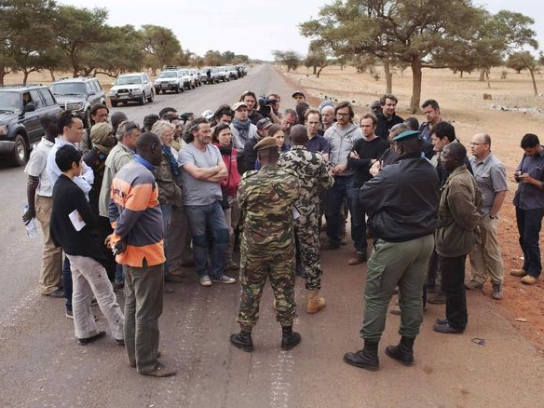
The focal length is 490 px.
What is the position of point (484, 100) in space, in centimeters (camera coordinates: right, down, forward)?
(1677, -818, 3777)

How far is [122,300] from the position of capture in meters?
5.25

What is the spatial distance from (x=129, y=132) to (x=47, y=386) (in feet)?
7.73

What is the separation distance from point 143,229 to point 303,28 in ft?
98.0

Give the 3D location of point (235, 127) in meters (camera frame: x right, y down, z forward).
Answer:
(-0.50, -1.04, 6.60)

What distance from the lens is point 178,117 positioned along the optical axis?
20.4ft

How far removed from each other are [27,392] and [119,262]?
1.21 meters

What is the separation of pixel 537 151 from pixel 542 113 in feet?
86.0

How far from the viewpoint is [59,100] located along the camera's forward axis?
17.9 m

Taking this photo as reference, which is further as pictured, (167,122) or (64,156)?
(167,122)

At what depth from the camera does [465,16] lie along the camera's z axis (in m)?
25.2

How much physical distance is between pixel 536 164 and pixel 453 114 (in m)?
24.5

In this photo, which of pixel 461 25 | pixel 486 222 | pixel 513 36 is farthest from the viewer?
pixel 513 36

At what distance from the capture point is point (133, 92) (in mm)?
26623

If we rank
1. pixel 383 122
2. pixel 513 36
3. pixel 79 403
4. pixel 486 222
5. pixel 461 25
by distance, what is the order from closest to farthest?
pixel 79 403, pixel 486 222, pixel 383 122, pixel 461 25, pixel 513 36

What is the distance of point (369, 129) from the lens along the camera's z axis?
5792 mm

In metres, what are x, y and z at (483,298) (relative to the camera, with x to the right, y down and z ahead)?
(2.34, 1.05, 5.30)

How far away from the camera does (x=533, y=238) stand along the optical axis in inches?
220

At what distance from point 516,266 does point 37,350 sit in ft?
18.2

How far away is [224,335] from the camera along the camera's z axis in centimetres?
454

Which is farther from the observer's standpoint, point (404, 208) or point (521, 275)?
point (521, 275)

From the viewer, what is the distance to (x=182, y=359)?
4.16 metres

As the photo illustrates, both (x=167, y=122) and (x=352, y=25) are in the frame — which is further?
(x=352, y=25)
